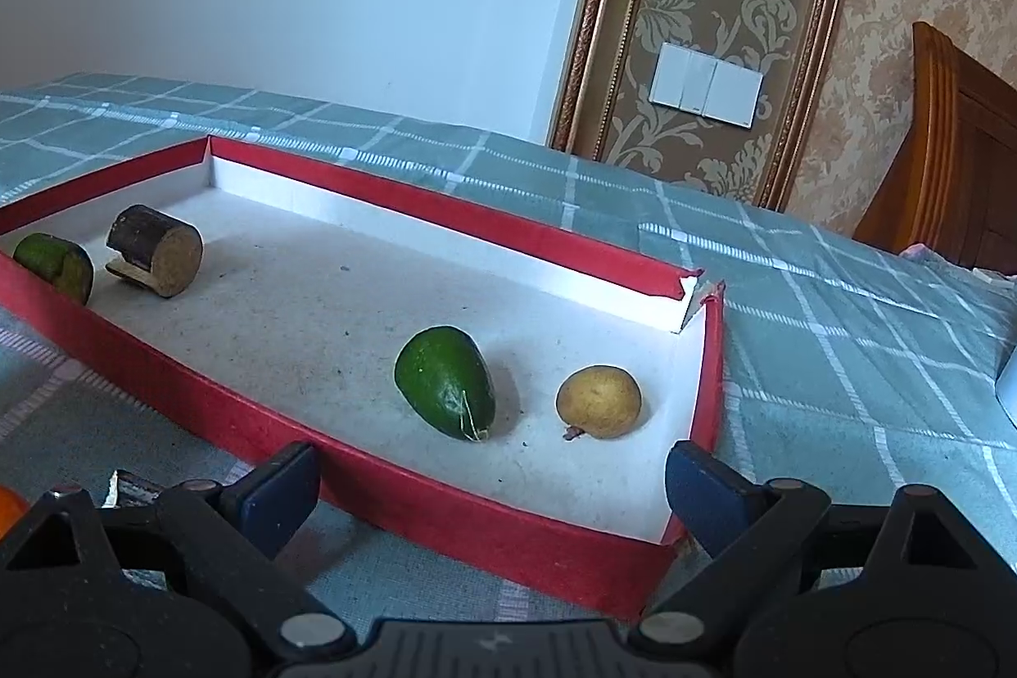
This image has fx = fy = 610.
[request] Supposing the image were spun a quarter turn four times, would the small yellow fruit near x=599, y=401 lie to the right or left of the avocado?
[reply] right
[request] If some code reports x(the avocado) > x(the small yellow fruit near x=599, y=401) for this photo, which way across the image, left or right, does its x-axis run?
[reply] left
